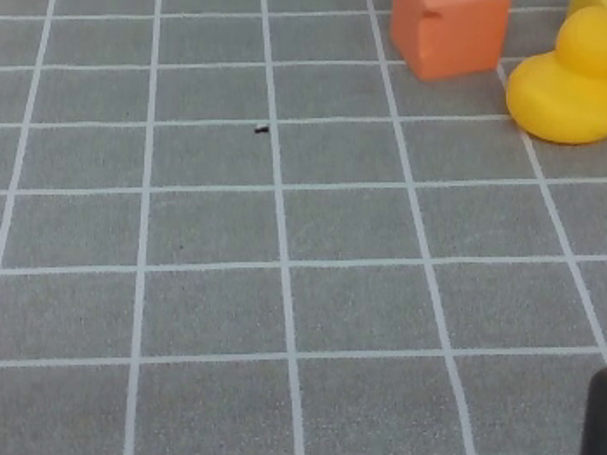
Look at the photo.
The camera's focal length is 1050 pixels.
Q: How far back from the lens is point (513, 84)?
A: 41.9 cm
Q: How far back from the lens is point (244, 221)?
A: 38.2 cm
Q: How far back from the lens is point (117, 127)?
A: 42.1 cm
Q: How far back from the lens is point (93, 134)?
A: 41.7 cm
